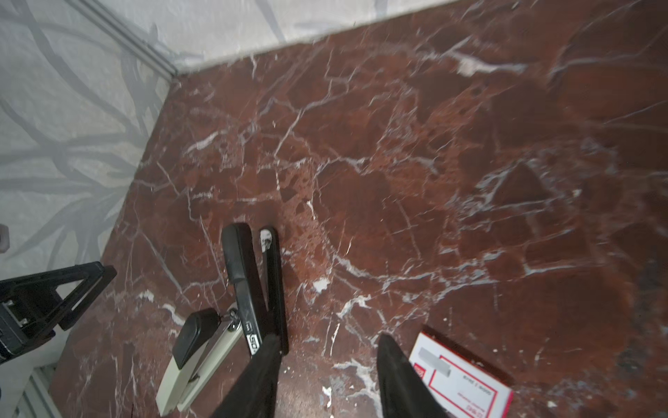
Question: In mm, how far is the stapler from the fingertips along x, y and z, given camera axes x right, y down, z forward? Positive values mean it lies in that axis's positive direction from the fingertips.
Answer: (-130, 81, 174)

